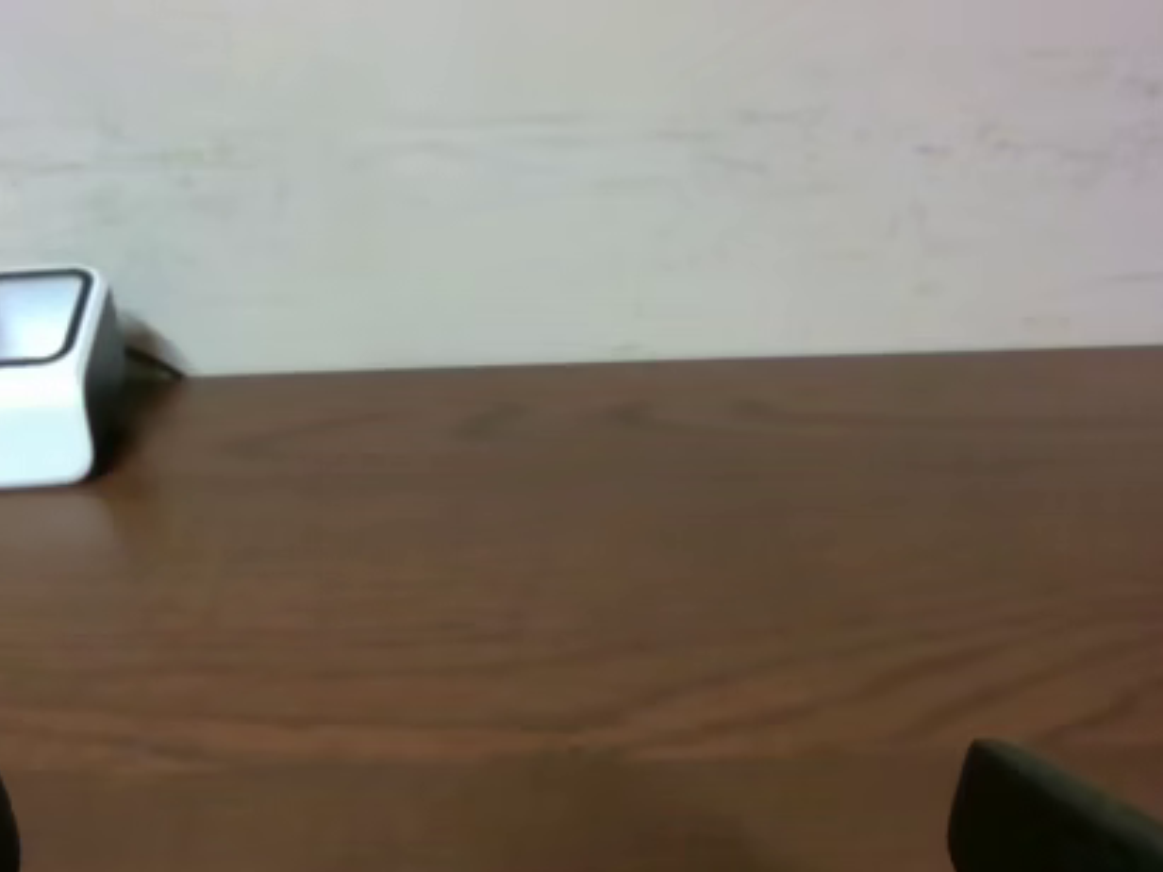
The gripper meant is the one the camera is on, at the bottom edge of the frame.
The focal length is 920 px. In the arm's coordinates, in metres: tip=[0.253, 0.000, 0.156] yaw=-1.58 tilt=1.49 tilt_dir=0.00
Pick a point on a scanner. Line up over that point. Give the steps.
Scanner: at (18, 380)
Spot straight below the gripper: below the image
Gap right in the image: about -0.237 m
Gap up in the image: about 0.369 m
Image right, in the arm's axes = (cos(yaw), sin(yaw)) = (cos(-1.58), sin(-1.58)) = (-0.009, -1.000)
Image up, in the arm's axes = (-sin(yaw), cos(yaw)) = (1.000, -0.009)
Move = gap right * image right + gap up * image up = -0.237 * (-0.009, -1.000) + 0.369 * (1.000, -0.009) = (0.371, 0.234) m
Target = tip + move = (0.253, 0.000) + (0.371, 0.234) = (0.624, 0.234) m
Distance to move = sqrt(0.371^2 + 0.234^2) = 0.439 m
Lined up before moving (within 0.02 m)? 0.439 >= 0.02, so no
